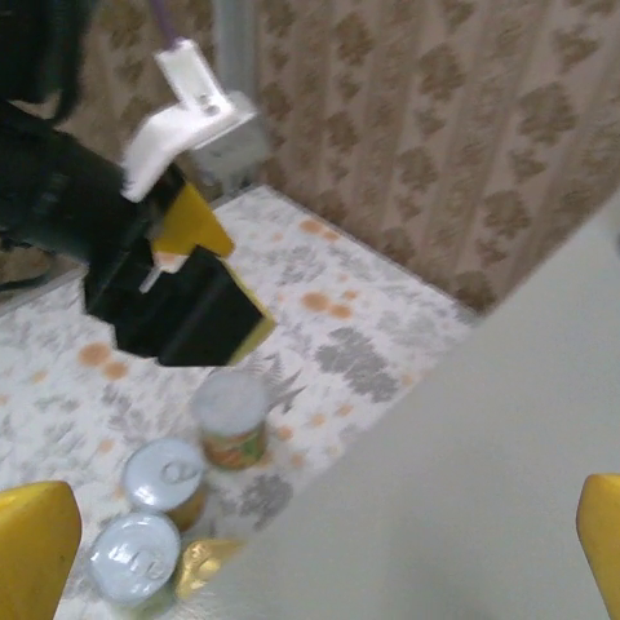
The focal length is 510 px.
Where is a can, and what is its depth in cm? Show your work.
Location: (231, 403)
Edges: (196, 420), (265, 420)
Apparent size = 265 − 196 = 69 px
Real size ≈ 6.7 cm
Depth = focal length × real size ÷ apparent size = 510 × 6.7 ÷ 69 = 49.5 cm
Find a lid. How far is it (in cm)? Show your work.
Location: (133, 556)
Edges: (106, 527), (162, 584)
Apparent size = √((162 − 106)² + (584 − 527)²) = 80 px
Real size ≈ 7.1 cm
Depth = focal length × real size ÷ apparent size = 510 × 7.1 ÷ 80 = 45.3 cm
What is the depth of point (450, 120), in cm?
64.8
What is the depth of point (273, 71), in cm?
81.1
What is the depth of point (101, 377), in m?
0.619
